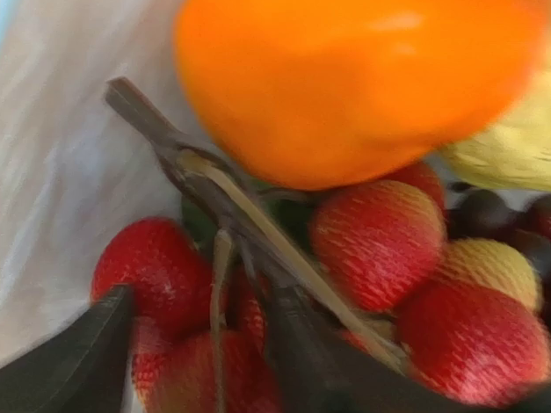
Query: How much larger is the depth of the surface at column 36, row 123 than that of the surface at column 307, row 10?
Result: 3.0 cm
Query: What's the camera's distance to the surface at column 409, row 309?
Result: 13.7 cm
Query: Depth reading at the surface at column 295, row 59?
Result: 11.8 cm
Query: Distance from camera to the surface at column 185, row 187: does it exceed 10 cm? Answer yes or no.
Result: yes
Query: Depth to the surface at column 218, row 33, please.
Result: 11.9 cm
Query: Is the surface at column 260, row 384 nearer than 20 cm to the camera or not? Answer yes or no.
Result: yes
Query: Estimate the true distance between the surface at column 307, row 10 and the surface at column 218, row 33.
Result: 1.9 cm
